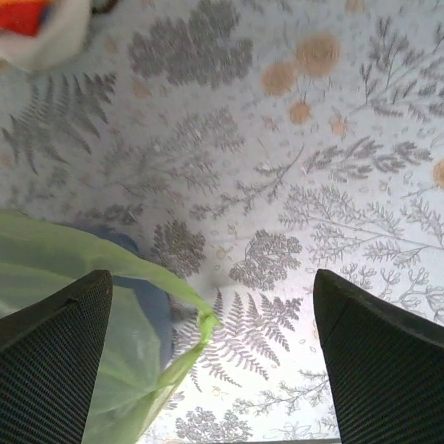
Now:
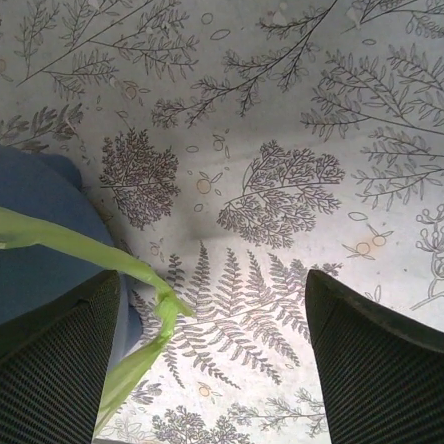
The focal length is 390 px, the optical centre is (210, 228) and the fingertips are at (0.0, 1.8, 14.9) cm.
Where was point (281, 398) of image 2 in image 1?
[269, 389]
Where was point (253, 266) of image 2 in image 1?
[250, 302]
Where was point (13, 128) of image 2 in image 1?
[89, 216]
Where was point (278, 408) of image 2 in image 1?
[267, 397]
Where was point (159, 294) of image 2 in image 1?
[200, 317]
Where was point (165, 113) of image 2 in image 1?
[198, 212]
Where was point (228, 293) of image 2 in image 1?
[234, 320]
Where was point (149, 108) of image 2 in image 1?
[188, 208]
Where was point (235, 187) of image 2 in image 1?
[240, 255]
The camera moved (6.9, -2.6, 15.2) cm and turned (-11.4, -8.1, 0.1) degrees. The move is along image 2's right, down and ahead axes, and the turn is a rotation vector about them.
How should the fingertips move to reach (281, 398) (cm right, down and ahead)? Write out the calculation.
Same point in image 1: (269, 389)
Lens distortion: small
With the camera's turn undone = (269, 389) rotated by (11.4, 8.1, -0.1) degrees = (322, 307)
Parallax in y = 307 - 398 = -91 px
Pixels from centre = 307 - 228 = 79 px
Depth = (focal length * move down - pixels from centre * move ahead) / parallax = (390 * (-2.6) - 79 * 15.2) / (-91) = (-1014 - 1200.8) / (-91) = -2214.8 / (-91) = 24.3 cm
Right of the camera = (x - centre x) * depth / focal length = (281 - 210) * 24.3 / 390 = 4.4 cm
Down from the camera = (y - centre y) * depth / focal length = (398 - 228) * 24.3 / 390 = 10.6 cm
Offset = (right, down, depth) - fingertips = (4.4, 10.6, 24.3) - (0.0, 1.8, 14.9) = (4.4, 8.8, 9.4) cm
Between the fingers? no
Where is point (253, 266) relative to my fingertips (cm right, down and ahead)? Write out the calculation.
Same point in image 1: (250, 302)
Lens distortion: small
With the camera's turn undone = (250, 302) rotated by (11.4, 8.1, -0.1) degrees = (306, 224)
Parallax in x = 306 - 253 = 53 px
Pixels from centre = 306 - 210 = 96 px
Depth = (focal length * move right - pixels from centre * move ahead) / parallax = (390 * 6.9 - 96 * 15.2) / 53 = (2691 - 1459.2) / 53 = 1231.8 / 53 = 23.2 cm
Right of the camera = (x - centre x) * depth / focal length = (253 - 210) * 23.2 / 390 = 2.6 cm
Down from the camera = (y - centre y) * depth / focal length = (266 - 228) * 23.2 / 390 = 2.3 cm
Offset = (right, down, depth) - fingertips = (2.6, 2.3, 23.2) - (0.0, 1.8, 14.9) = (2.6, 0.5, 8.3) cm
Between the fingers? no
